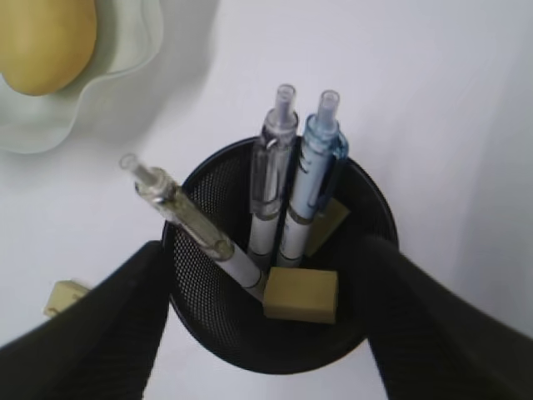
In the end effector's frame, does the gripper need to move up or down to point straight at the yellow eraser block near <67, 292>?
down
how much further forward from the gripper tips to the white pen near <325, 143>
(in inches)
1.0 in
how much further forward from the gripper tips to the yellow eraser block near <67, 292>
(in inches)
4.0 in
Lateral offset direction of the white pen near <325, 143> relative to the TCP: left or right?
right
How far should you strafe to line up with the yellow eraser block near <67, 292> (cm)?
left 11.6 cm
